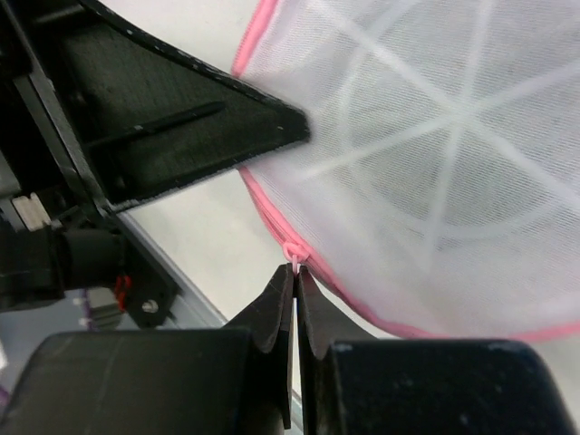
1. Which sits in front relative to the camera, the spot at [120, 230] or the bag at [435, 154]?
the bag at [435, 154]
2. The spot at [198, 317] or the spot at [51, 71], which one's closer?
the spot at [51, 71]
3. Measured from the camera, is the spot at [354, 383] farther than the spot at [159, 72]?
no
